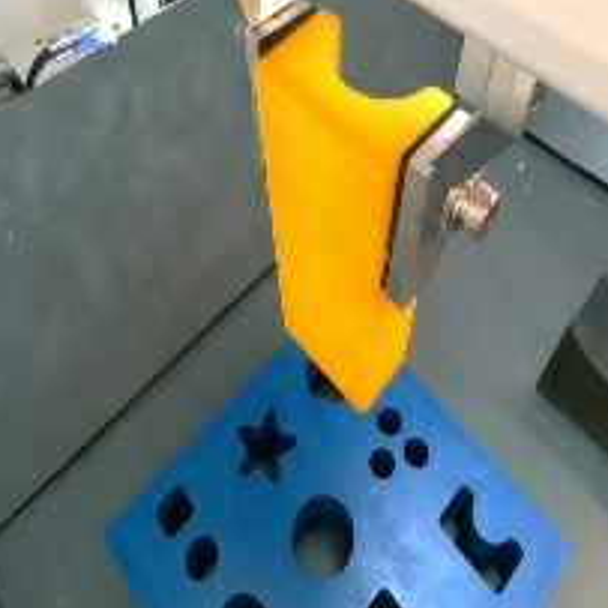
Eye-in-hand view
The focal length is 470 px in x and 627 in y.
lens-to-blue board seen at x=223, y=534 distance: 32 cm
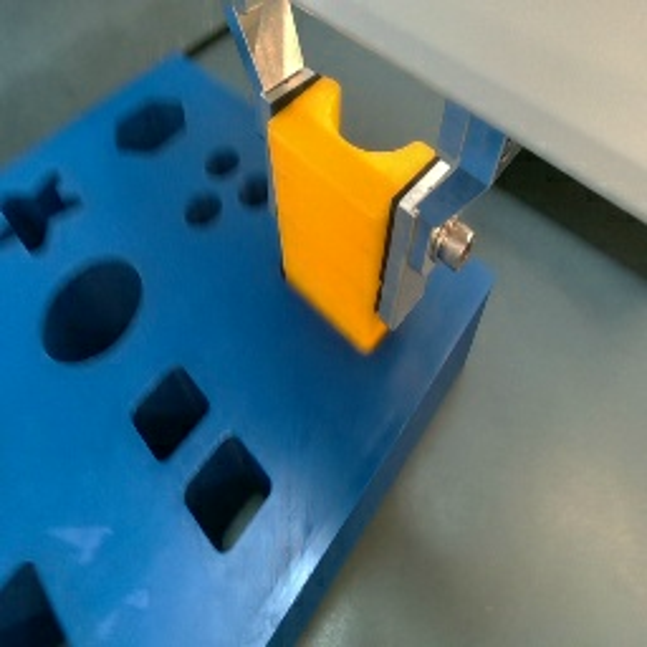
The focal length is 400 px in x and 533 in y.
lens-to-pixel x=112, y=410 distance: 14 cm
